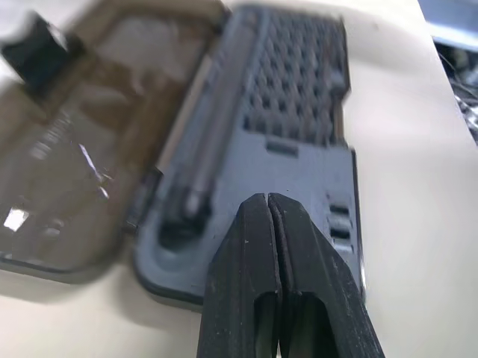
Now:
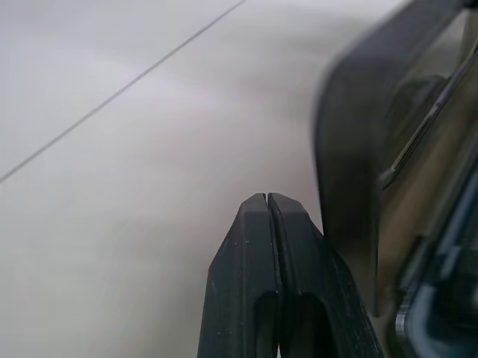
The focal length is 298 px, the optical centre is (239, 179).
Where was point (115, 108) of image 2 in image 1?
out of view
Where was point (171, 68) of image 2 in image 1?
out of view
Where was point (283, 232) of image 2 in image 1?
on the gripper
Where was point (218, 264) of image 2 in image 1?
on the gripper
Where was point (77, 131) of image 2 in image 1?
out of view
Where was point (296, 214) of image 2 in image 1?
on the gripper
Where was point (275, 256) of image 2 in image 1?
on the gripper
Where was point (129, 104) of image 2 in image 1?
out of view
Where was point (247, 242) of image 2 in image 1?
on the gripper
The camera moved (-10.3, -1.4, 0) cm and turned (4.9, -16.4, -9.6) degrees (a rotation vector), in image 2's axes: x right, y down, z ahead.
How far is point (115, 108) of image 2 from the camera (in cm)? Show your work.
In image 1: out of view, so can't triangulate
Estimated depth ≈ 19.4 cm
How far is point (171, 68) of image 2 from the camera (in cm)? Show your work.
In image 1: out of view, so can't triangulate
Estimated depth ≈ 22.5 cm
